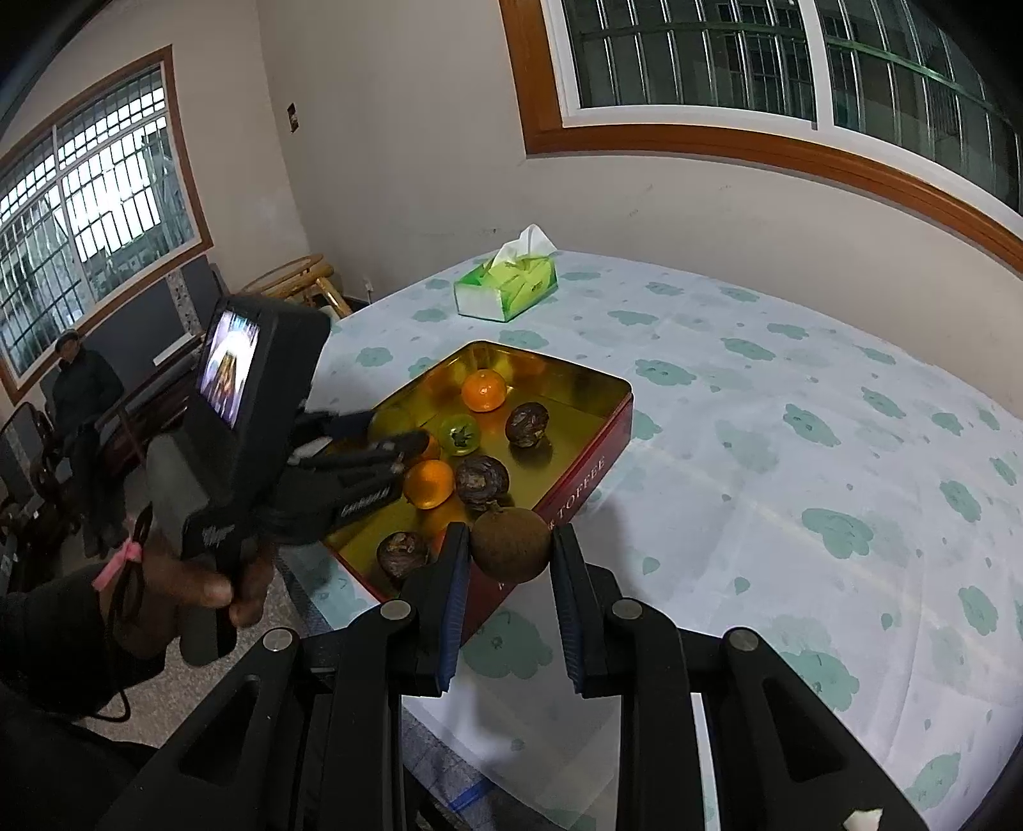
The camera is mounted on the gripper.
Does the dark wrinkled fruit located at x=527, y=422 fit in 0.016 m of space side to side? Answer yes or no. Answer: No
Give the depth of the dark wrinkled fruit located at x=527, y=422 relative to the camera. I need it in m. Answer: 0.315 m
How far from the camera would you say the round brown fruit located at x=481, y=477 is, in m? Answer: 0.279 m
